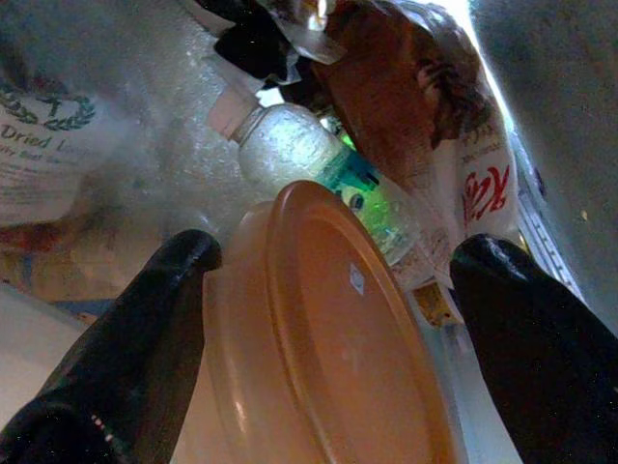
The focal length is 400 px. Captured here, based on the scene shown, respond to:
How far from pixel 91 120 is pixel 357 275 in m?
0.143

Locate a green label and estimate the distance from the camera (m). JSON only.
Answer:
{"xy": [367, 196], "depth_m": 0.229}

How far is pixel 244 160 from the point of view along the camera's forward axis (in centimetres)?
22.2

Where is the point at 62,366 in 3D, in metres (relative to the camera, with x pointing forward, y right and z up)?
(0.058, -0.037, -0.020)

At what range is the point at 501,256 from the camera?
0.280ft

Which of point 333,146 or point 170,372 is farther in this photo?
point 333,146

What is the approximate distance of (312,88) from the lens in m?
0.276

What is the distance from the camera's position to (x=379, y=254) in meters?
0.192

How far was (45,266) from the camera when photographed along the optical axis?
228 mm

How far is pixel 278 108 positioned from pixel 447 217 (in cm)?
13.2

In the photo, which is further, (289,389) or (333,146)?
(333,146)

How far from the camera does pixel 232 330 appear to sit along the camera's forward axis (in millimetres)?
82

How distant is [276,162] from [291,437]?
16.4cm

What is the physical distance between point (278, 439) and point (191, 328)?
0.028m

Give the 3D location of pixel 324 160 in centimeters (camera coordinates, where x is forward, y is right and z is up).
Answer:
(22.3, 0.7, 4.0)

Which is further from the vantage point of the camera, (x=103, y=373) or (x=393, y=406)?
(x=393, y=406)

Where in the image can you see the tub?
(329, 348)

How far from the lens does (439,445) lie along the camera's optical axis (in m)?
0.167

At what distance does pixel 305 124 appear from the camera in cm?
22.0
